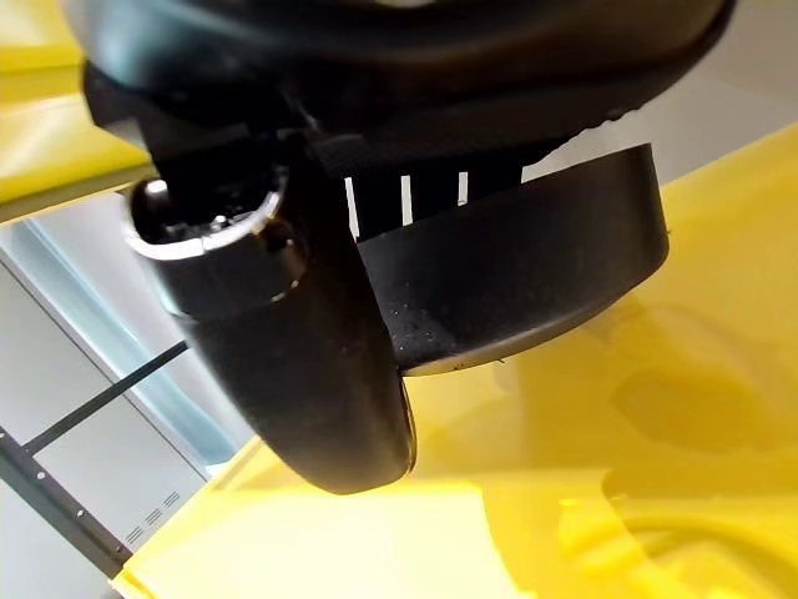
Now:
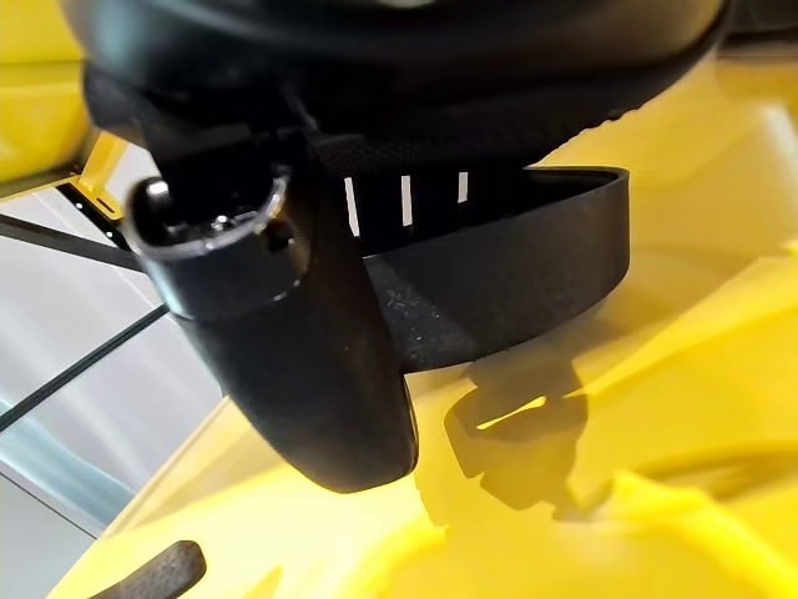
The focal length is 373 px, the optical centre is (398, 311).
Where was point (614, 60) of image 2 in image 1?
on the gripper
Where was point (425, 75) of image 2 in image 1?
on the gripper
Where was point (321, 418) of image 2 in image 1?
on the gripper
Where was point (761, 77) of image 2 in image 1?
out of view
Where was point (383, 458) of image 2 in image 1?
on the gripper
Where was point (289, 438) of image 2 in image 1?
on the gripper
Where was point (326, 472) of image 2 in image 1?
on the gripper
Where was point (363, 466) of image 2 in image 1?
on the gripper
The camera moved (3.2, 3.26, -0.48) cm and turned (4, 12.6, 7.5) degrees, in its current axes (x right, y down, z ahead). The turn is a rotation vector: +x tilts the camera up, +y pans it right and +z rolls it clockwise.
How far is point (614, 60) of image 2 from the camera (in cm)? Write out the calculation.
In image 1: it moves with the camera, so can't triangulate
Depth by eye ≈ 4.7 cm
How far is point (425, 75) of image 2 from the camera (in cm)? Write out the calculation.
In image 1: it moves with the camera, so can't triangulate
Depth by eye ≈ 4.6 cm
